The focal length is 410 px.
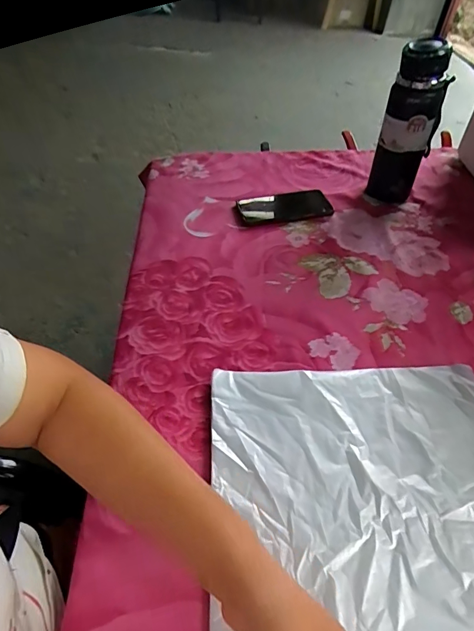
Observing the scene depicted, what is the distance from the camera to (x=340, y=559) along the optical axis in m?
0.356

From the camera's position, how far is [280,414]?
0.449m

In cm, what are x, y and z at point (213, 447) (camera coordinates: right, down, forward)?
(-2.5, 13.8, 42.2)

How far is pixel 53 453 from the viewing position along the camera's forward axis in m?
0.297

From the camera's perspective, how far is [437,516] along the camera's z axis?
0.380m

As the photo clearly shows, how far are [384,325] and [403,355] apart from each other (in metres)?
0.049

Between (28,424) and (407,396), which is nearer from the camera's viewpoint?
(28,424)

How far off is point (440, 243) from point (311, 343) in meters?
0.304

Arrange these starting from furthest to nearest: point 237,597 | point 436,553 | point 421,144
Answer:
point 421,144 → point 436,553 → point 237,597

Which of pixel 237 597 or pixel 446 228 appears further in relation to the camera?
pixel 446 228

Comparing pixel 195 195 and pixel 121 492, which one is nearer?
pixel 121 492

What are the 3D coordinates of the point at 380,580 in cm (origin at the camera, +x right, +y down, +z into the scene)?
(12.2, 22.6, 34.5)

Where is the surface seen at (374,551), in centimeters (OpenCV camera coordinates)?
(12.2, 20.9, 36.0)

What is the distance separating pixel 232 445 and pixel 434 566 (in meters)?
0.207

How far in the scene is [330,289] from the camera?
0.583 metres

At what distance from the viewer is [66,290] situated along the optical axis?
4.495ft

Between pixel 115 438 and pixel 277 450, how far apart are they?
0.194 meters

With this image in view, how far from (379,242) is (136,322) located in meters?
0.394

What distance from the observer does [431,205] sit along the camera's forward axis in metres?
0.713

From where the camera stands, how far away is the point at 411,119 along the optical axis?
0.607m

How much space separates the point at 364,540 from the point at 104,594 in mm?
231

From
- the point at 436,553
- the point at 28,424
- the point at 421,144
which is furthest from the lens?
the point at 421,144

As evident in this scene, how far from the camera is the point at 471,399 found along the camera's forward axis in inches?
17.85
